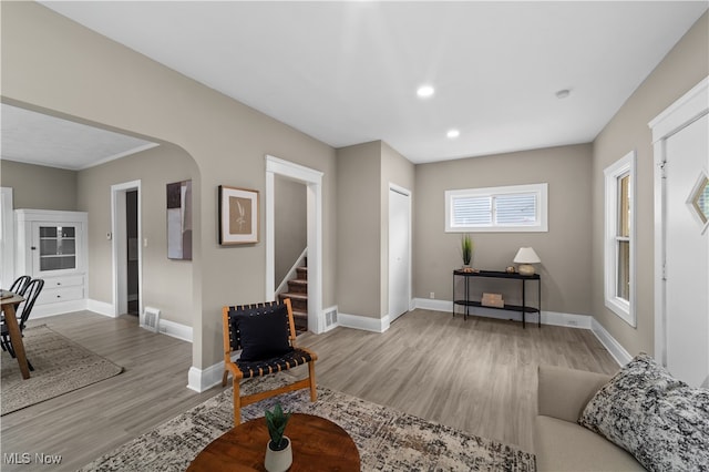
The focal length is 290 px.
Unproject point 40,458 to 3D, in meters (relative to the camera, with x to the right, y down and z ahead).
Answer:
(-1.94, 1.38, 1.81)

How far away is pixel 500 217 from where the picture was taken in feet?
16.1

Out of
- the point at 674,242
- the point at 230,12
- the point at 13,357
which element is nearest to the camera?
the point at 230,12

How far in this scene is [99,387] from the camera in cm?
265

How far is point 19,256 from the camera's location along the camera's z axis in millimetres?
4781

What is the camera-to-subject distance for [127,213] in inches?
217

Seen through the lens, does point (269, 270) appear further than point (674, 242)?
Yes

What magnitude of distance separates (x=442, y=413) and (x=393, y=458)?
64 centimetres

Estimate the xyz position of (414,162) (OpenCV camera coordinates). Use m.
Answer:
(1.12, -1.37, 5.43)

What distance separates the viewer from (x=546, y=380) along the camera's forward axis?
1.63 meters

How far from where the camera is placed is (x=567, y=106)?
3105 millimetres

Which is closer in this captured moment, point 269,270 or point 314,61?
point 314,61

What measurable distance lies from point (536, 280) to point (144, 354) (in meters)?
5.48

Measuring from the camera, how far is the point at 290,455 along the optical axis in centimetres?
123

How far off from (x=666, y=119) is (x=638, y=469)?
240 centimetres

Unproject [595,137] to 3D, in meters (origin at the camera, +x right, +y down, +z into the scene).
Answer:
(3.35, -1.36, 4.07)

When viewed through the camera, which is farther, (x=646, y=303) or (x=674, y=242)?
(x=646, y=303)

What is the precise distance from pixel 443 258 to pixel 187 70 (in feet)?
14.8

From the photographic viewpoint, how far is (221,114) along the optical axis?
2.79 meters

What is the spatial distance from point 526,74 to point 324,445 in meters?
3.07

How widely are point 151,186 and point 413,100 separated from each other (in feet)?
12.5

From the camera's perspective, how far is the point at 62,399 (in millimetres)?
2453

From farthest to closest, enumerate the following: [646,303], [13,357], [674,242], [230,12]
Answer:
[13,357] > [646,303] > [674,242] > [230,12]
